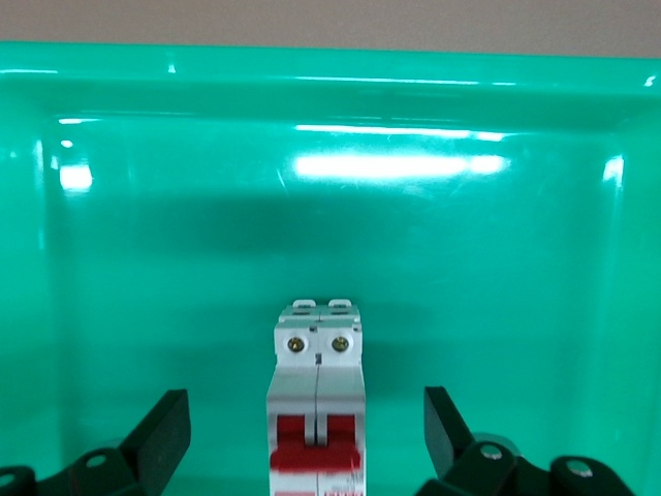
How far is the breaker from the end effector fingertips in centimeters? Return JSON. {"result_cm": 2.0}
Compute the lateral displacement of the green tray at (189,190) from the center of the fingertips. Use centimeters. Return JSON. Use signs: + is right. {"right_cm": -5.8}
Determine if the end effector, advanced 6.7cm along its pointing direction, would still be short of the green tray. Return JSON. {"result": false}
